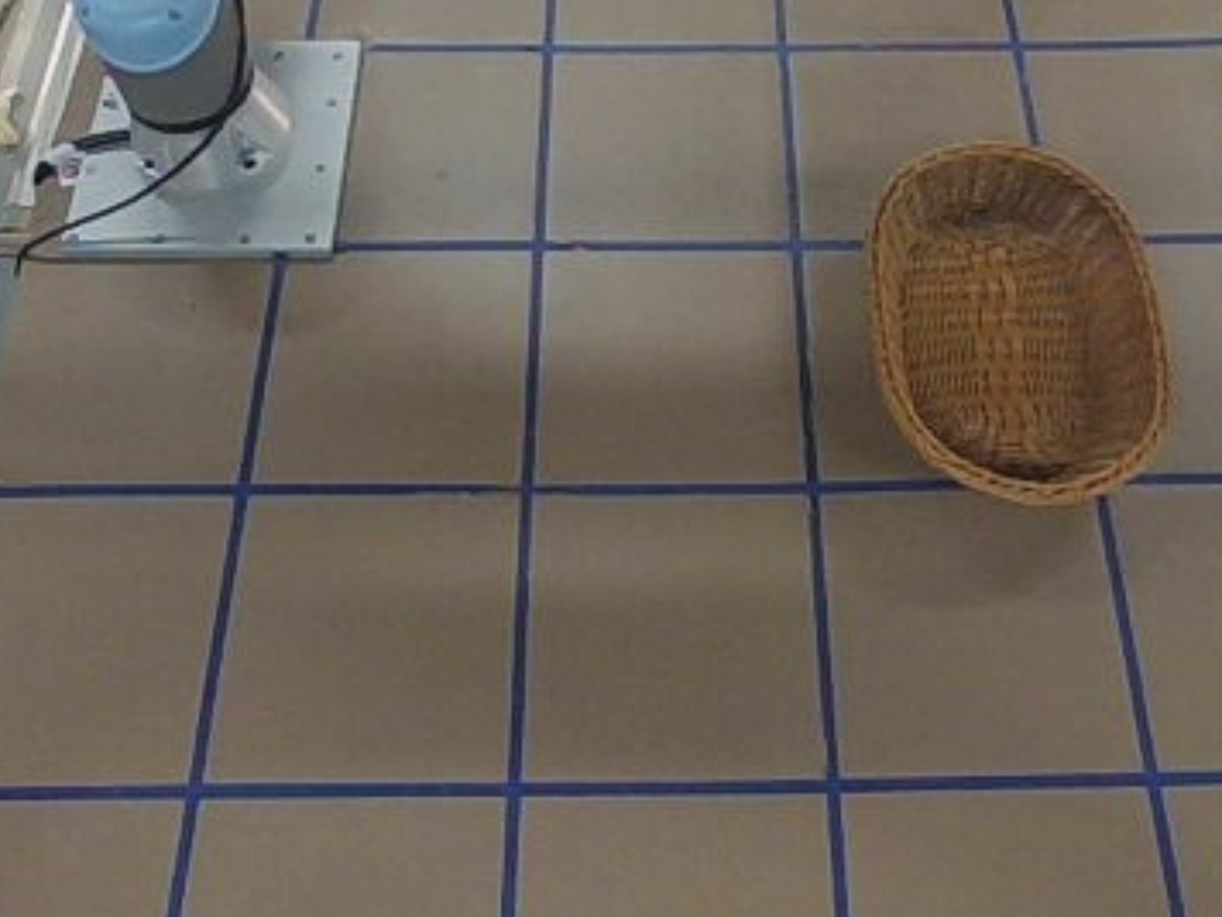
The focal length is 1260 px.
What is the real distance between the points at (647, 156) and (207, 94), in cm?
40.6
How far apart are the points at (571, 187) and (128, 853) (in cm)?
66.9
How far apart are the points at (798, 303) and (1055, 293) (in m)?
0.231
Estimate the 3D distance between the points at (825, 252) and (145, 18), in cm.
61.9
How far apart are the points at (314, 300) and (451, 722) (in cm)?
40.6
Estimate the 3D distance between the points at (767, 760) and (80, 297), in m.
0.735
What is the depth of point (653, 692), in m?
0.982
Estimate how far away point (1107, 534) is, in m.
1.038
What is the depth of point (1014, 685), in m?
0.980
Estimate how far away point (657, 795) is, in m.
0.944
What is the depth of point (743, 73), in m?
1.287
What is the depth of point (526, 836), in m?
0.930
